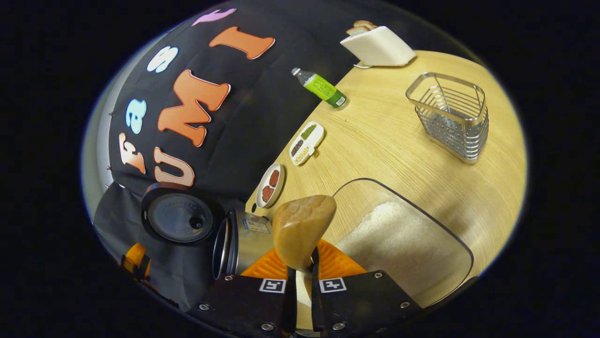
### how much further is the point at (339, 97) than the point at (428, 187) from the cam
23.1 centimetres.

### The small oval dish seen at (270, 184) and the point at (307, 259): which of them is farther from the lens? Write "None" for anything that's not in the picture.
The small oval dish seen at (270, 184).

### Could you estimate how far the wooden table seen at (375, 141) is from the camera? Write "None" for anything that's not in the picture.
27.8 centimetres.

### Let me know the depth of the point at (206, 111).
53.2 centimetres.

